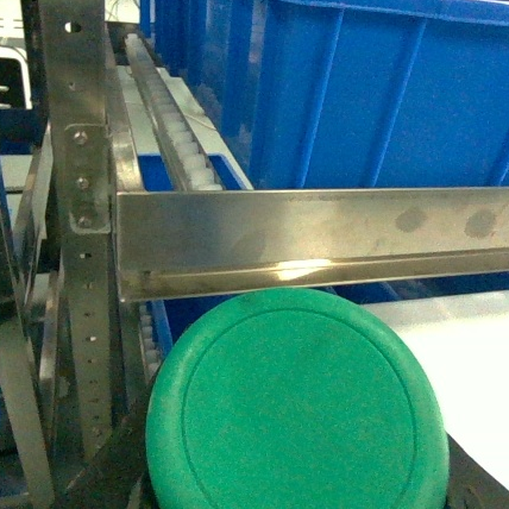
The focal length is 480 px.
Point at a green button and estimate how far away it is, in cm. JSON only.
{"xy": [293, 402], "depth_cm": 6.7}
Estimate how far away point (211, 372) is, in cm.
6.8
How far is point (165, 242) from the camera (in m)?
0.369
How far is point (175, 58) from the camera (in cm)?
76.5
